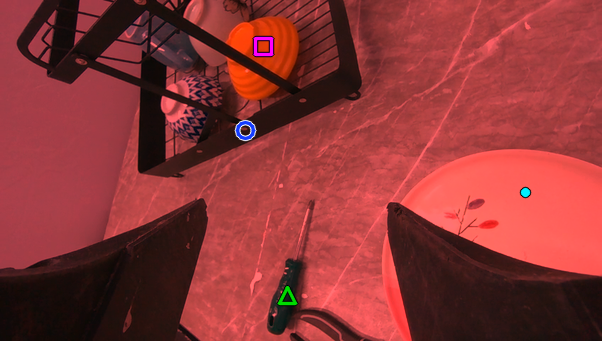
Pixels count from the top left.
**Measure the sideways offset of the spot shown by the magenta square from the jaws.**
left by 5.2 centimetres

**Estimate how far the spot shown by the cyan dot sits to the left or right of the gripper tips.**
right by 18.5 centimetres

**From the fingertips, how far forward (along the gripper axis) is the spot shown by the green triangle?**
3.7 centimetres

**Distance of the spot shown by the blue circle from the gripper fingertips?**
27.6 centimetres

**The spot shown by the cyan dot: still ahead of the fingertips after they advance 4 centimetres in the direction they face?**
yes

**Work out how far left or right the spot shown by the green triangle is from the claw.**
left by 1.6 centimetres

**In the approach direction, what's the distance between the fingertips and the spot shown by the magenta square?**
29.3 centimetres

